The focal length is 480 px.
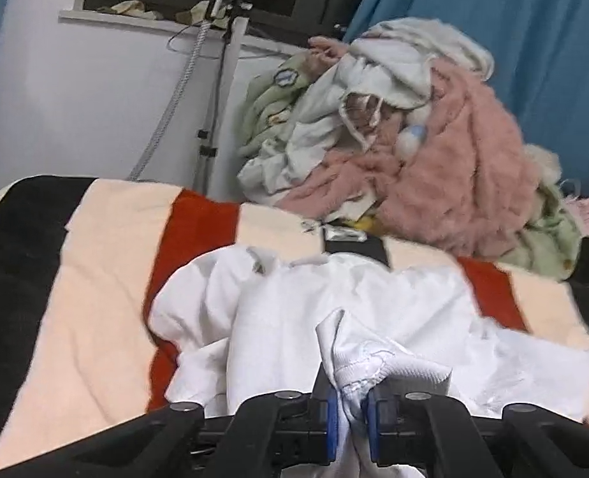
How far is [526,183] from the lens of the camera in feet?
4.062

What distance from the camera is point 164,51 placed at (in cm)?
151.1

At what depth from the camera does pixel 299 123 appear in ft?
4.129

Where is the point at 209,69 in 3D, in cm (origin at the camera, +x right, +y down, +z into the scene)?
(-27.9, -53.5, 142.3)

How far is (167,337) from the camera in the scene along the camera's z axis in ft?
1.264

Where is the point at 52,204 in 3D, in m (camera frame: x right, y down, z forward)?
(-0.284, -0.042, 0.501)

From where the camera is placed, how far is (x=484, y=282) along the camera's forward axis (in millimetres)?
649

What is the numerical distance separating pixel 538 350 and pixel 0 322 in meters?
0.539

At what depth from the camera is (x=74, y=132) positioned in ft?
5.174

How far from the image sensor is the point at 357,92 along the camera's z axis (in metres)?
1.158

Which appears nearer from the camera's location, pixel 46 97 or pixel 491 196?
pixel 491 196

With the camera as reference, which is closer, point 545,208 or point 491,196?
point 491,196

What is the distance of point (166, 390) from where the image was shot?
338mm

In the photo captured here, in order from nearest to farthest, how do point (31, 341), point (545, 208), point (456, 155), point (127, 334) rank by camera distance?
point (31, 341)
point (127, 334)
point (456, 155)
point (545, 208)

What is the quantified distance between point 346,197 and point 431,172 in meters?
0.229

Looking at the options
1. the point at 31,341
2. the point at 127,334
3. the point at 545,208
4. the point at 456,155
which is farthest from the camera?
the point at 545,208

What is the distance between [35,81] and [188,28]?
1.987 ft

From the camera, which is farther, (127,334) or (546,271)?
(546,271)

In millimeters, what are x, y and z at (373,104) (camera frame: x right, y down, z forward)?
(195, -343, 1162)

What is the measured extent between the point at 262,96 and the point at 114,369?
3.921 ft

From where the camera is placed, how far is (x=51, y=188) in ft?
1.757

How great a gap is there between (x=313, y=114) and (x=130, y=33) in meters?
0.776

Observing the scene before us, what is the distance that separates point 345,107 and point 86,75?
3.202 ft
